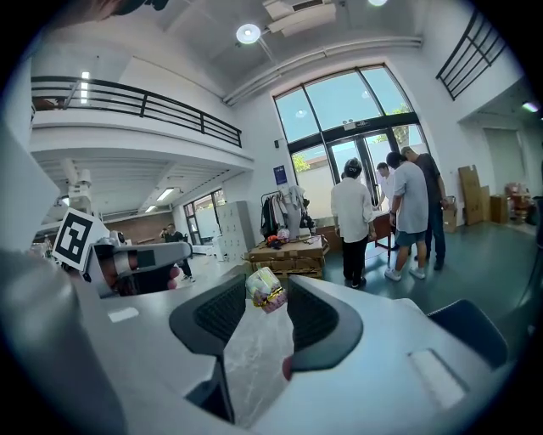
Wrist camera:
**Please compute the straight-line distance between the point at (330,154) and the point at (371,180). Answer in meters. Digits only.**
1.094

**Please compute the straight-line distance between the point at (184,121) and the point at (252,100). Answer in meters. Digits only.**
2.204

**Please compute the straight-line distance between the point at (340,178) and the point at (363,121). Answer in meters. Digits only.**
1.449

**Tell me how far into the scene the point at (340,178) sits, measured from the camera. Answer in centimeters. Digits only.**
266.5

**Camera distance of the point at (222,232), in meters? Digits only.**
3.691

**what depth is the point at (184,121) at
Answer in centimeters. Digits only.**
191.1

